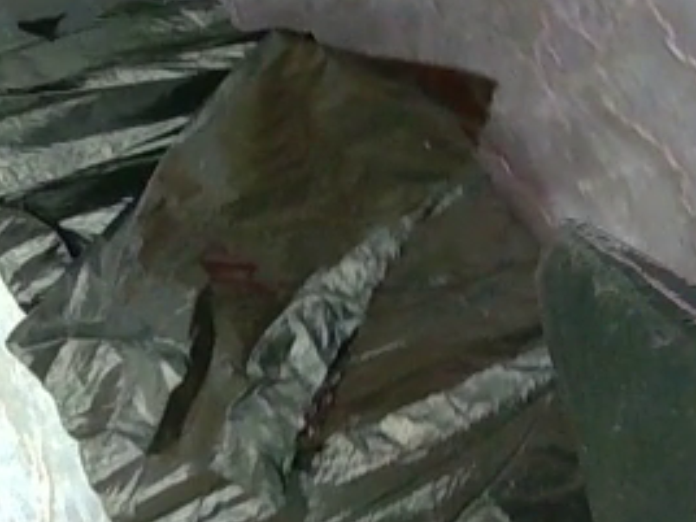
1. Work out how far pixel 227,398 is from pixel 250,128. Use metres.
0.061 metres
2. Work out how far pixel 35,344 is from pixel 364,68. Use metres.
0.101 metres
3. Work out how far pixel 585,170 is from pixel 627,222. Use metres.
0.013 metres
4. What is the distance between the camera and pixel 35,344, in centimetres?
23.7 centimetres
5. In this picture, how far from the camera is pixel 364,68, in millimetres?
204 millimetres
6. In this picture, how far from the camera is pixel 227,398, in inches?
8.8 inches
